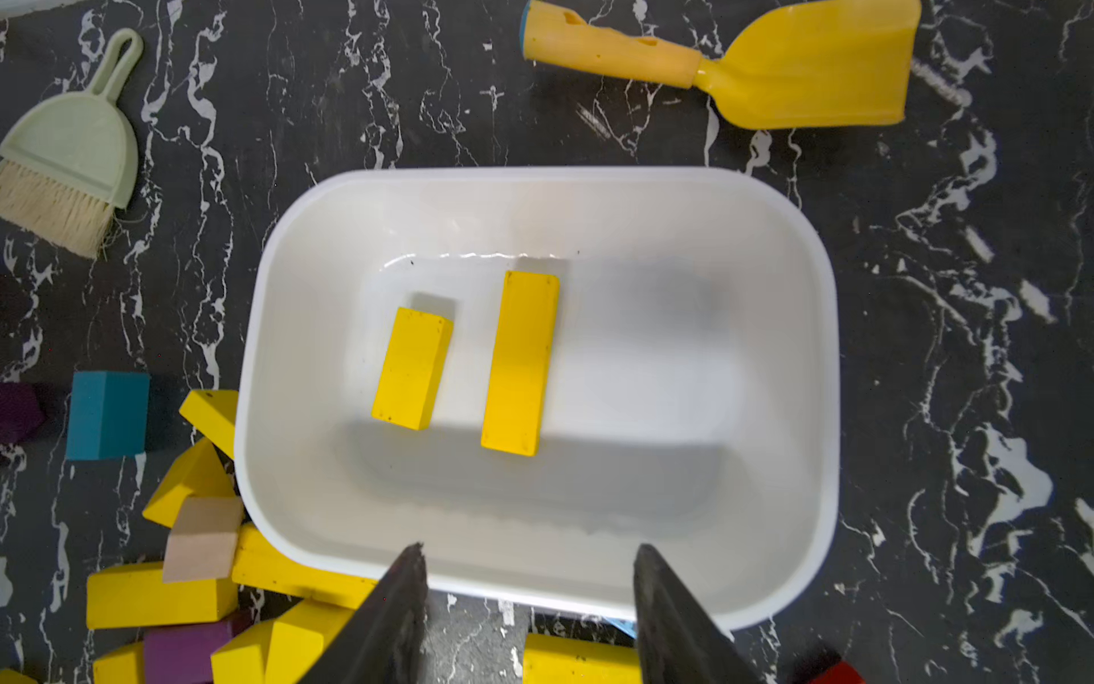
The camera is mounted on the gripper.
Camera distance of the white tray?
[A] 35 cm
[B] 77 cm
[C] 16 cm
[D] 166 cm
Answer: [C] 16 cm
Could you tell me how long the white tray is in the real world?
[A] 2 cm
[B] 5 cm
[C] 25 cm
[D] 11 cm
Answer: [C] 25 cm
